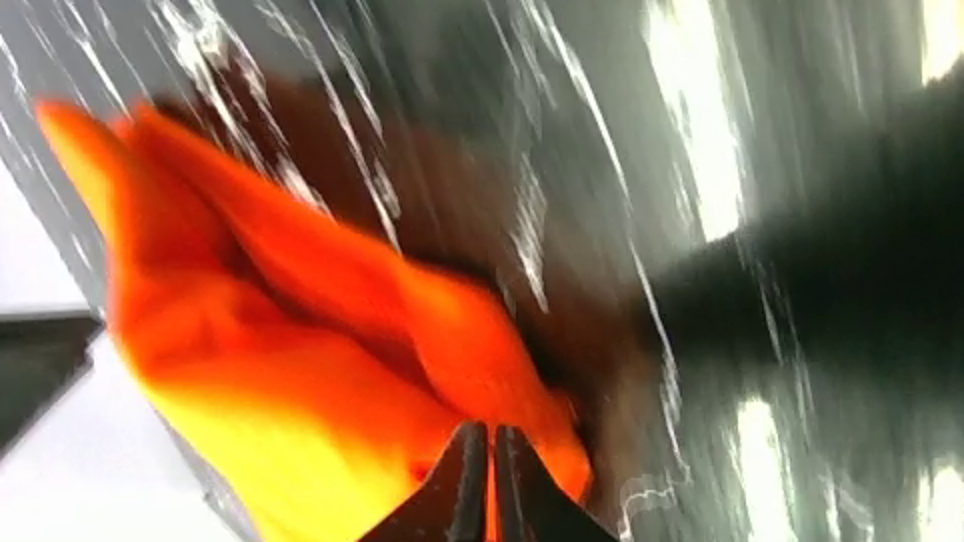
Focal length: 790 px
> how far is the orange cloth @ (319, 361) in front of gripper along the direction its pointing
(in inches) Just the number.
1.4
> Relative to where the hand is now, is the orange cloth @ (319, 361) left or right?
left
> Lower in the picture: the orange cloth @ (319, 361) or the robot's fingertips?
the robot's fingertips
